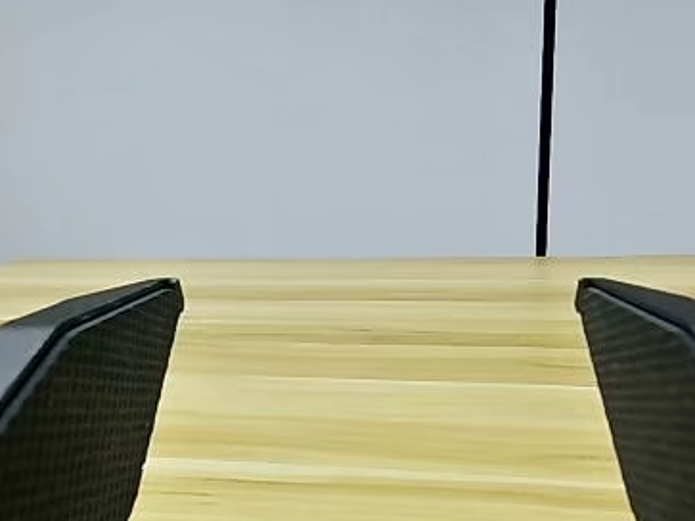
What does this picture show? Two dark, textured gripper fingers are held open over an empty light wood-grain surface, with a pale grey backdrop crossed by a black vertical line.
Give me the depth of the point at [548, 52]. ~94 centimeters
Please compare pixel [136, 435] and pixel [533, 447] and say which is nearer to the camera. Pixel [136, 435]
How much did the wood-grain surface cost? The photo can't tell us its price.
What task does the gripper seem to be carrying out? No particular task is evident, as the gripper is open with nothing between its fingers.
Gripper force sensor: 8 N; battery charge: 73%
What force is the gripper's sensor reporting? The gripper force sensor reports 8 N.
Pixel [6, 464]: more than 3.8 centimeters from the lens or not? Yes
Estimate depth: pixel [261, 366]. ~56 centimeters
